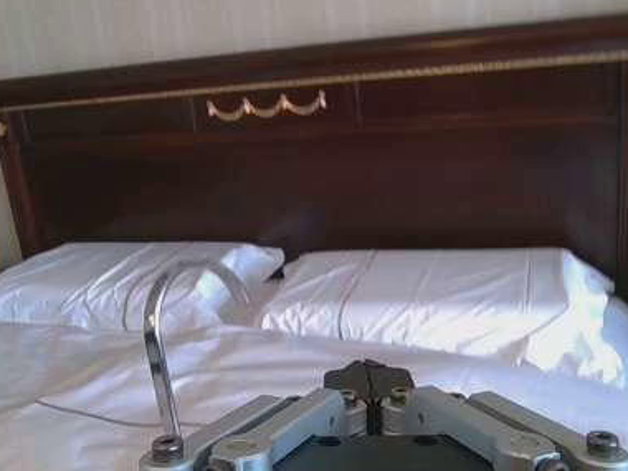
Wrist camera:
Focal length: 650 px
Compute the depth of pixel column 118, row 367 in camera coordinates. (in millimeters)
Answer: 1163 millimeters
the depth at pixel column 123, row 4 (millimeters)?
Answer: 1866 millimeters
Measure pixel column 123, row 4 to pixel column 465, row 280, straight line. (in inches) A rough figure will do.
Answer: 49 inches
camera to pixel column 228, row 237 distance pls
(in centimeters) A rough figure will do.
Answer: 192 centimeters
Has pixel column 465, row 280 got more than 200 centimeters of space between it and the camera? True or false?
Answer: false
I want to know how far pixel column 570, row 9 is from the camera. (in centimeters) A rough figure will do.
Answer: 146 centimeters
